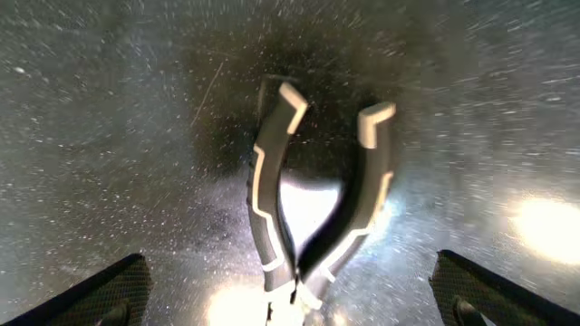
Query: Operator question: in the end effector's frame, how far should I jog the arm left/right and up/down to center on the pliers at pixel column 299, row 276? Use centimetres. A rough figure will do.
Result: right: 1 / down: 3
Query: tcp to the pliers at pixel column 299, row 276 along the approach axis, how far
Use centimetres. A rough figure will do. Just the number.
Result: 3
